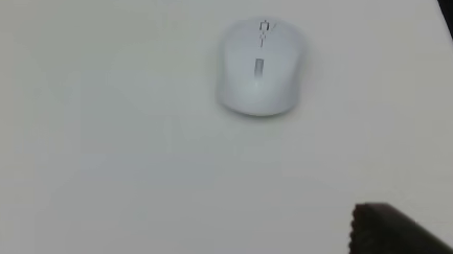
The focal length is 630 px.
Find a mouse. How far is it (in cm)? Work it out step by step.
Location: (263, 49)
Endpoints: (220, 60), (299, 71)
Size in pixels = √((299 - 220)² + (71 - 60)²) = 80 px
Physical size ≈ 6.0 cm
Depth = focal length · physical size / size in pixels = 630 · 6.0 / 80 = 47.2 cm
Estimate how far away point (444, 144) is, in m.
0.445
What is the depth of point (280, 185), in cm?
43.0
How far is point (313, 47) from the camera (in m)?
0.511
